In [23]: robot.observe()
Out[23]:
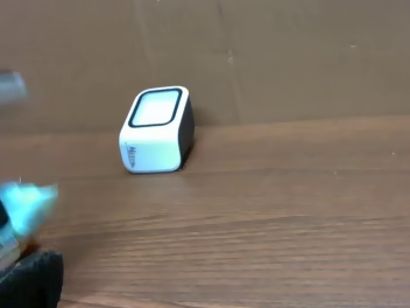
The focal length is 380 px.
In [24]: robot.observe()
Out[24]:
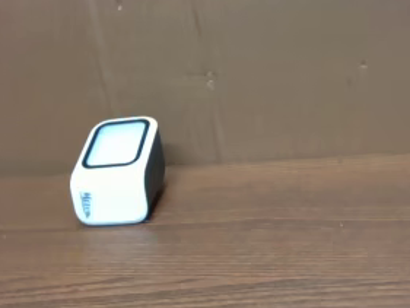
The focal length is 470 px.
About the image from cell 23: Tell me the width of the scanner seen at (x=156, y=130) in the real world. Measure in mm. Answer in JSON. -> {"answer_mm": 106}
